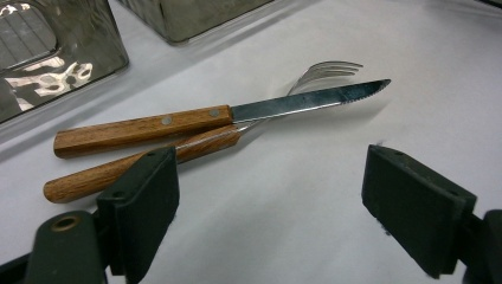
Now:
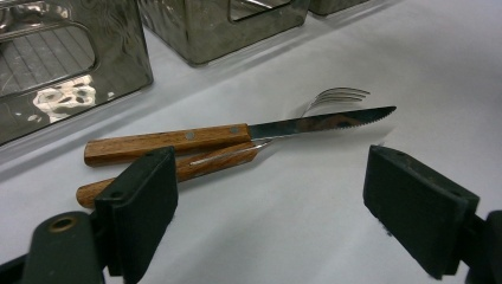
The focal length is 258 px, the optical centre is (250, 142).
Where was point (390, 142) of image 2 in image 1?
[384, 118]
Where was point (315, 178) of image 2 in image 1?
[303, 160]
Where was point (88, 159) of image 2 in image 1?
[58, 150]
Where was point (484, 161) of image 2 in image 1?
[484, 134]
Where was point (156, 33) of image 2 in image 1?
[132, 10]
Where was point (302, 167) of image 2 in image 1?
[289, 149]
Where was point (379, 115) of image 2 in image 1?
[372, 90]
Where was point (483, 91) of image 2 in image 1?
[486, 59]
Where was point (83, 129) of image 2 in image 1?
[54, 118]
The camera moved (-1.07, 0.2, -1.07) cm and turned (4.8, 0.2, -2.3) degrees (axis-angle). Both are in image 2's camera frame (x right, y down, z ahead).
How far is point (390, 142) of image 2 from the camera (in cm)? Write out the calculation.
Match in image 1: (384, 118)
Lens distortion: small
Without the rotation = (384, 118) rotated by (-4.8, -0.2, 2.3) degrees = (383, 145)
Disparity in x = 383 - 390 = -7 px, too small to triangulate
Depth by eye ≈ 19.0 cm
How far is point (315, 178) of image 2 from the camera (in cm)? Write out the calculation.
Match in image 1: (303, 160)
Lens distortion: small
Without the rotation = (303, 160) rotated by (-4.8, -0.2, 2.3) degrees = (301, 184)
Disparity in x = 301 - 315 = -14 px
Pixels from centre = 301 - 250 = 51 px
Depth = (focal length · move right - pixels from centre · move ahead) / disparity = (258 · (-1.07) - 51 · (-1.07)) / (-14) = (-276.06 - (-54.57)) / (-14) = -221.49 / (-14) = 15.8 cm
